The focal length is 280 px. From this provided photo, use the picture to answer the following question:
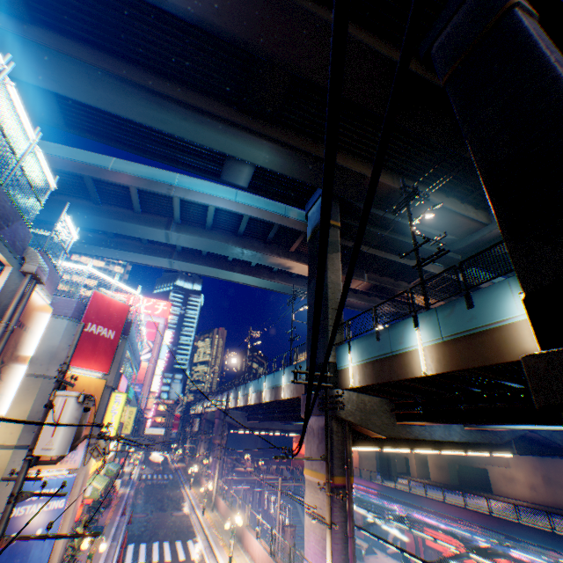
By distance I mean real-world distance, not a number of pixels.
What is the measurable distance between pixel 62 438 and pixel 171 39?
1929 cm

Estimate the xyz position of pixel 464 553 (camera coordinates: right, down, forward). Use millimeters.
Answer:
(11463, 17016, 17594)

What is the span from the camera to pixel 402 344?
500 inches

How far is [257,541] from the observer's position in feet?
55.5

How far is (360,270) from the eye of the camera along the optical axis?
33.9 metres

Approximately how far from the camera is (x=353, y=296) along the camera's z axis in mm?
39000

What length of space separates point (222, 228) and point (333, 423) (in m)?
20.4

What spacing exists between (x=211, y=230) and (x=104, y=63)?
14593 millimetres

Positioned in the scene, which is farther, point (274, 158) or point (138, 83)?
point (274, 158)

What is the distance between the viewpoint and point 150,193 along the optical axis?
81.8 feet

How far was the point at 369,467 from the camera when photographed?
49875 mm

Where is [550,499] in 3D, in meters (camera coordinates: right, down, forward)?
(35.86, 29.05, 37.56)

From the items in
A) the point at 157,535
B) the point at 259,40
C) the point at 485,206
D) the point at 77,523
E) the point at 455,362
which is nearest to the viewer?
the point at 455,362

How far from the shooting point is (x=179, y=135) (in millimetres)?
19000

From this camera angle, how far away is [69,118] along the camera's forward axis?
2020 centimetres

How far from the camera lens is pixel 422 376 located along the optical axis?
11484 millimetres

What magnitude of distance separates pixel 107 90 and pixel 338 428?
23652 millimetres

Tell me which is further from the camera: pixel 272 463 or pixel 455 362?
pixel 272 463

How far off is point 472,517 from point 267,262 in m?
32.1

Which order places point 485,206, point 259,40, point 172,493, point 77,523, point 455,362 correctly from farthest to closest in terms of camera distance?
1. point 172,493
2. point 485,206
3. point 77,523
4. point 259,40
5. point 455,362

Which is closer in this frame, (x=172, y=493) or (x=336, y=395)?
(x=336, y=395)

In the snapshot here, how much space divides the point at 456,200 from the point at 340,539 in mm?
25844

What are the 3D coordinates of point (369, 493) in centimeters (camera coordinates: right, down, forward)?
(1075, 2582, 3422)
